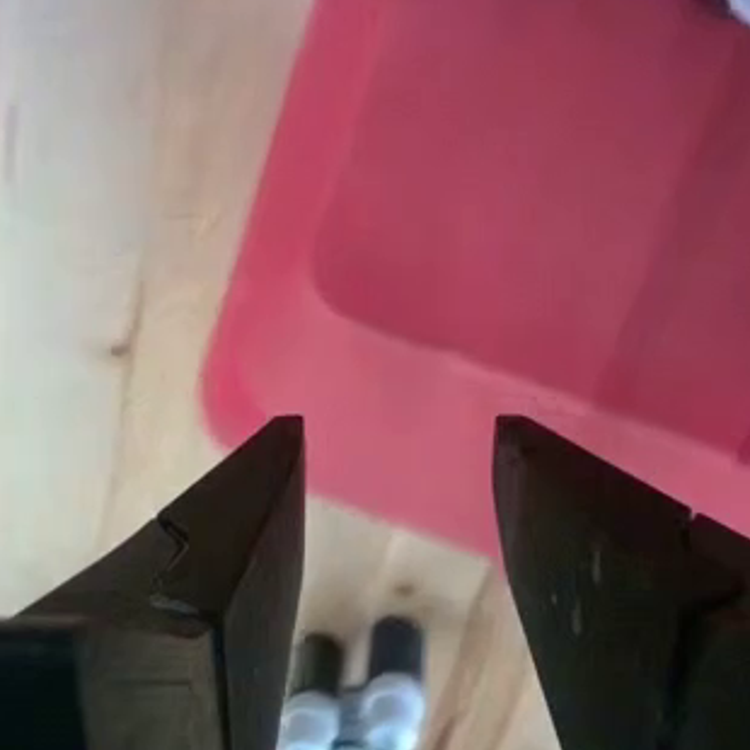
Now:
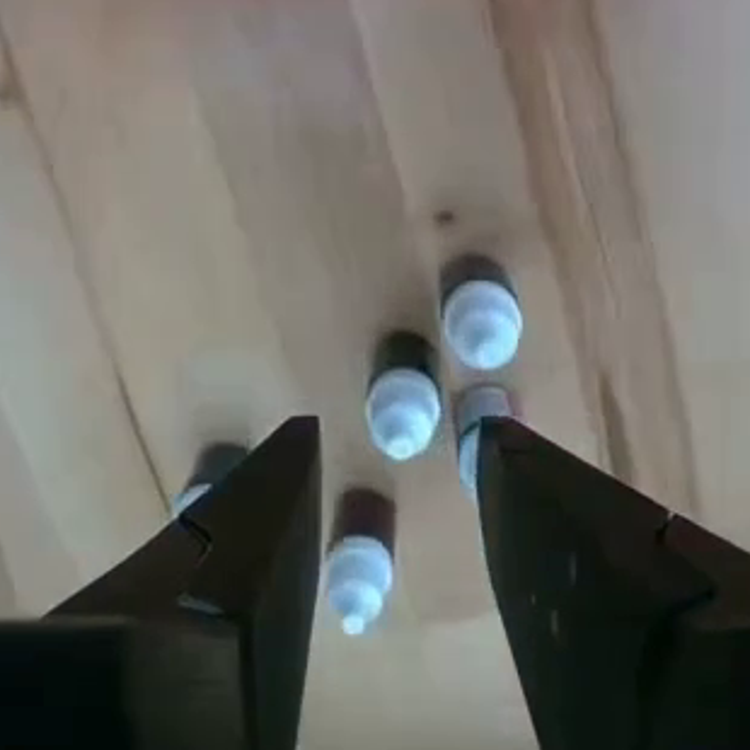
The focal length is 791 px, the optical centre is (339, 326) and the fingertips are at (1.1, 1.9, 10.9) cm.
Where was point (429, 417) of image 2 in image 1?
[323, 749]
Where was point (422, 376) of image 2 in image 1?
[329, 699]
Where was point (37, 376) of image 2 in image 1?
[31, 533]
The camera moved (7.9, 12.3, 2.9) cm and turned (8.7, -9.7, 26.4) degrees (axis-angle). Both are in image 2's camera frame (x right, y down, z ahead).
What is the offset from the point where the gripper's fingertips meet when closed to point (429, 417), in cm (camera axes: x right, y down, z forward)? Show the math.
In image 1: (323, 749)
Lens distortion: small
With the camera's turn undone = (323, 749) rotated by (-8.7, 9.7, -26.4) degrees = (705, 856)
Shift in y = 856 - 417 = 439 px
Pixels from centre = 856 - 326 = 530 px
Depth = (focal length * move down - pixels from centre * move ahead) / shift = (791 * 12.3 - 530 * 2.9) / 439 = (9729.3 - 1537) / 439 = 8192.3 / 439 = 18.7 cm
Right of the camera = (x - centre x) * depth / focal length = (429 - 339) * 18.7 / 791 = 2.1 cm
Down from the camera = (y - centre y) * depth / focal length = (417 - 326) * 18.7 / 791 = 2.2 cm
Offset = (right, down, depth) - fingertips = (2.1, 2.2, 18.7) - (1.1, 1.9, 10.9) = (1.0, 0.3, 7.8) cm
Between the fingers? no
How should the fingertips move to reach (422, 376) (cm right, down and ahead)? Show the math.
In image 1: (329, 699)
Lens distortion: small
With the camera's turn undone = (329, 699) rotated by (-8.7, 9.7, -26.4) degrees = (683, 797)
Shift in y = 797 - 376 = 421 px
Pixels from centre = 797 - 326 = 471 px
Depth = (focal length * move down - pixels from centre * move ahead) / shift = (791 * 12.3 - 471 * 2.9) / 421 = (9729.3 - 1365.9) / 421 = 8363.4 / 421 = 19.9 cm
Right of the camera = (x - centre x) * depth / focal length = (422 - 339) * 19.9 / 791 = 2.1 cm
Down from the camera = (y - centre y) * depth / focal length = (376 - 326) * 19.9 / 791 = 1.3 cm
Offset = (right, down, depth) - fingertips = (2.1, 1.3, 19.9) - (1.1, 1.9, 10.9) = (1.0, -0.6, 9.0) cm
Between the fingers? no
